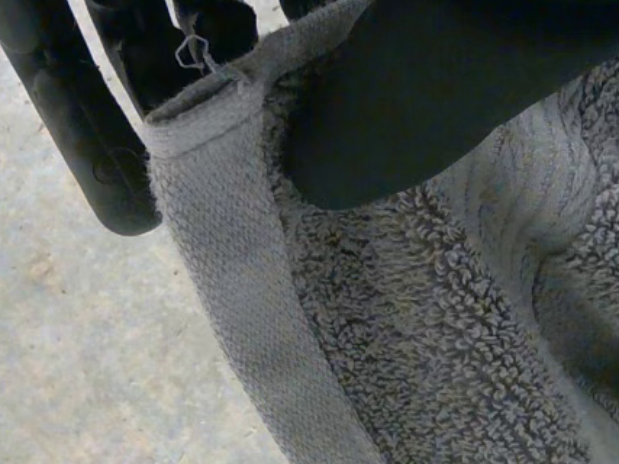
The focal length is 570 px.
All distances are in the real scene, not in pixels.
Distance (the spot at (13,212), the spot at (192,435)):
31 cm
3D distance between the spot at (3,81) and the spot at (157,284):
29 cm
direct distance the spot at (29,193)–the spot at (118,411):
26 cm
measured depth of the spot at (13,212):
61 cm
